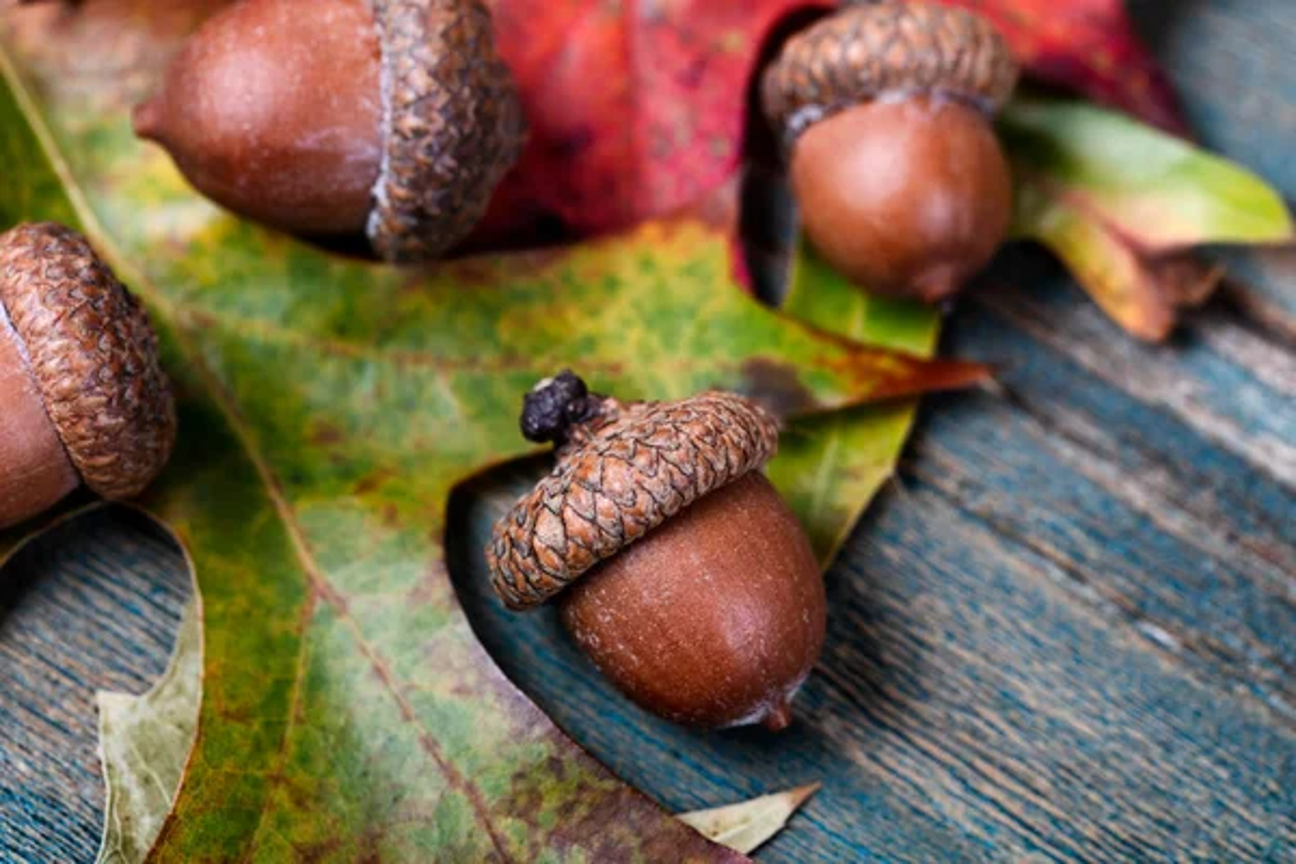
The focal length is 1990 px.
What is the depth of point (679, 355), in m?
0.141
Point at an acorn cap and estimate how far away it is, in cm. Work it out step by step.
Location: (621, 484)
Edges: (491, 569), (752, 402)
Size in pixels = √((752 − 491)² + (569 − 402)²) = 310 px
Real size ≈ 1.9 cm
Distance from the camera = focal length × real size / size in pixels = 1990 × 1.9 / 310 = 12.2 cm
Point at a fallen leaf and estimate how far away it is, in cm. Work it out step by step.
Location: (852, 435)
Edges: (828, 562), (860, 290)
Size in pixels = √((860 − 828)² + (562 − 290)²) = 274 px
Real size ≈ 2.0 cm
Distance from the camera = focal length × real size / size in pixels = 1990 × 2.0 / 274 = 14.5 cm
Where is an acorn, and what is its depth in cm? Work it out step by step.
Location: (668, 554)
Edges: (543, 381), (789, 722)
Size in pixels = √((789 − 543)² + (722 − 381)²) = 420 px
Real size ≈ 2.7 cm
Distance from the camera = focal length × real size / size in pixels = 1990 × 2.7 / 420 = 12.8 cm
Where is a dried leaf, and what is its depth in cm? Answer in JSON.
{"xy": [750, 819], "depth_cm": 13.2}
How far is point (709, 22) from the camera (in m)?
0.149
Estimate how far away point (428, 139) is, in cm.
13.5
